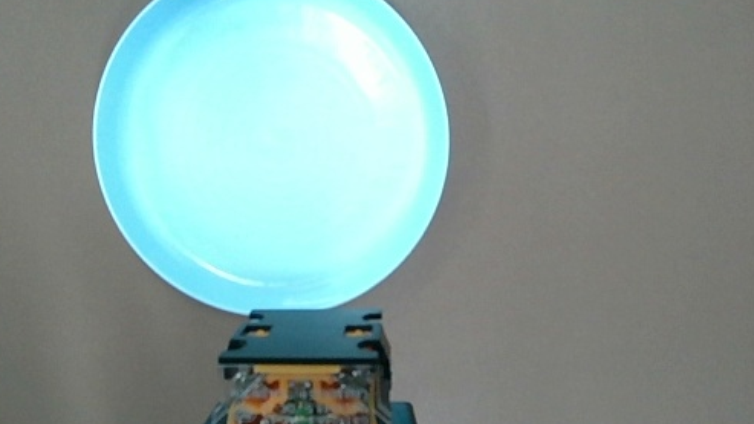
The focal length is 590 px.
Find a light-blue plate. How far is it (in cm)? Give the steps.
Location: (271, 129)
Opposite edges: (93, 147), (447, 121)
Size in pixels = sqrt((447 - 93)^2 + (147 - 121)^2) = 355 px
Real size: about 18.6 cm
Depth = focal length * real size / size in pixels = 590 * 18.6 / 355 = 30.9 cm
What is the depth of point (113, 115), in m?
0.312
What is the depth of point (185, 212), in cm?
33.0
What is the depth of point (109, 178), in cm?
31.1
